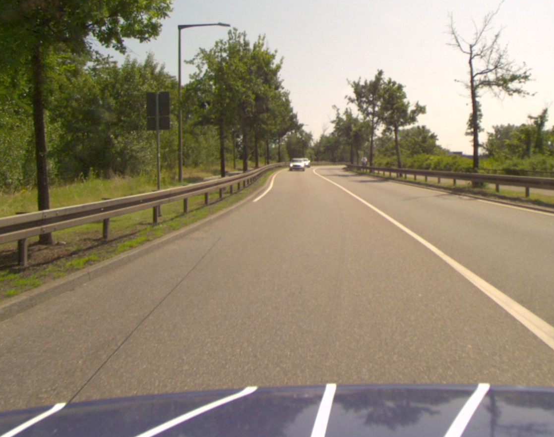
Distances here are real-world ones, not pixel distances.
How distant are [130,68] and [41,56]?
16.8 m

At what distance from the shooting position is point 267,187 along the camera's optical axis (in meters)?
23.4

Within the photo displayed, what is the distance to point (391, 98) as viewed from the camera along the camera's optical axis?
29560 millimetres

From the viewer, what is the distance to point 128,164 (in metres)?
23.4

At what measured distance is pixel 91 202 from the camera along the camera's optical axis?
15.1 metres

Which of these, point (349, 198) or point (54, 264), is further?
point (349, 198)

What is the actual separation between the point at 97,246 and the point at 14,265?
202cm

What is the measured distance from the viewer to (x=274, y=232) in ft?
33.7

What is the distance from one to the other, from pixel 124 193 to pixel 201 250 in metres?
9.87

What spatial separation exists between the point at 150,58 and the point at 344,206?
1648 cm

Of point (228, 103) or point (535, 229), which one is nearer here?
point (535, 229)

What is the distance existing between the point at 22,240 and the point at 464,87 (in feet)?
57.5

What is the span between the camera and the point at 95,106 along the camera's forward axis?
22915mm

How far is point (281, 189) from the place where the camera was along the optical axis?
22670mm

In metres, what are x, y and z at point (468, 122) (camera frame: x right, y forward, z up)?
(8.55, 18.74, 4.20)

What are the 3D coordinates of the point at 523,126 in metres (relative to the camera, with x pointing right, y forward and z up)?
(14.09, 23.75, 5.18)

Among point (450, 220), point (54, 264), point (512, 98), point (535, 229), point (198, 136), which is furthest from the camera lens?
point (198, 136)

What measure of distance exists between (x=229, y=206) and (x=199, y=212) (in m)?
1.86

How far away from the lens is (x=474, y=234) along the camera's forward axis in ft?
29.2

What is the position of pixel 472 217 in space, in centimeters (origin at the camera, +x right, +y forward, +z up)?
(518, 1142, 2)

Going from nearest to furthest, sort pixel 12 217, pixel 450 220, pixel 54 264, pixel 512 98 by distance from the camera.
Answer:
pixel 54 264
pixel 450 220
pixel 12 217
pixel 512 98

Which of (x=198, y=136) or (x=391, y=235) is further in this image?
(x=198, y=136)

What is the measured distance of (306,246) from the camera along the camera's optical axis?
337 inches
